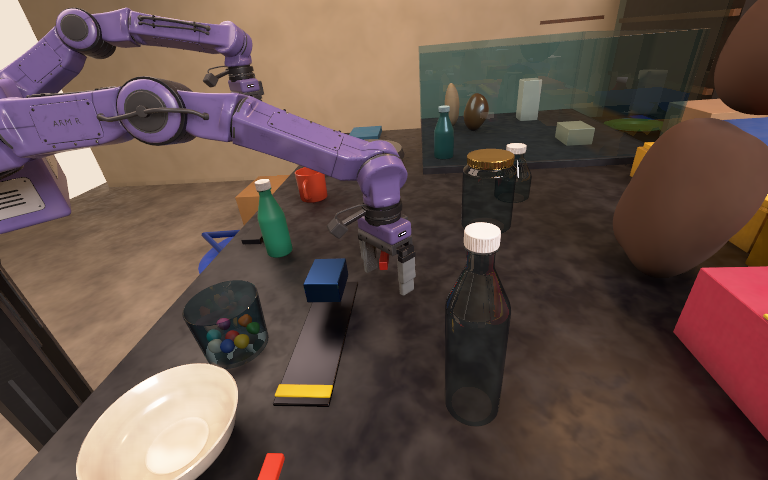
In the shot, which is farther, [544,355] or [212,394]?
[544,355]

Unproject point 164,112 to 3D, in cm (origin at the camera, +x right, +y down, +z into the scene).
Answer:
(-30.4, -17.6, 49.1)

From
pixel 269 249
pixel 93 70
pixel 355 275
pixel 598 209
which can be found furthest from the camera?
pixel 93 70

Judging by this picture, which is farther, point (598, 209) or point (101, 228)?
point (101, 228)

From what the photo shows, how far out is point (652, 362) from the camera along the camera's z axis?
0.50 m

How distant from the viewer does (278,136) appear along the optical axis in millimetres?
521

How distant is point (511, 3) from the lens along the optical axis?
9.405 ft

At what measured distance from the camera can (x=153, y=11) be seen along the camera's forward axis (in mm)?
3098

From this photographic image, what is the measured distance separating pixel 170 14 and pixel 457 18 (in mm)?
2480

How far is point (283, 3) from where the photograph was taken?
117.78 inches

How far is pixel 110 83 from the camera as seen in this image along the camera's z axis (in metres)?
3.43

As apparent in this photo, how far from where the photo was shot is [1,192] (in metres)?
0.62

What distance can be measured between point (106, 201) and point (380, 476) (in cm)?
431.0

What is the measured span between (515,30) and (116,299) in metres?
3.50

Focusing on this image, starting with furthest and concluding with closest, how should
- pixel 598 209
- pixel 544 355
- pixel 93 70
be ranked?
pixel 93 70
pixel 598 209
pixel 544 355

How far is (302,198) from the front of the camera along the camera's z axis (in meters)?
1.11

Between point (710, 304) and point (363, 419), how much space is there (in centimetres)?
48.4

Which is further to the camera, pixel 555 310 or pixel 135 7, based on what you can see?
pixel 135 7

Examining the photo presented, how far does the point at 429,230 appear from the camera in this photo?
892 millimetres

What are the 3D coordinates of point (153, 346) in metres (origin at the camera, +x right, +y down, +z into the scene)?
(-0.396, 0.183, 0.611)

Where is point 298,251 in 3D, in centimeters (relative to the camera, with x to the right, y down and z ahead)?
(-20.5, 2.8, 85.4)

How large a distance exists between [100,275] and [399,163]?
2.64m

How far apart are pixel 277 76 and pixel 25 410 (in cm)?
312.6
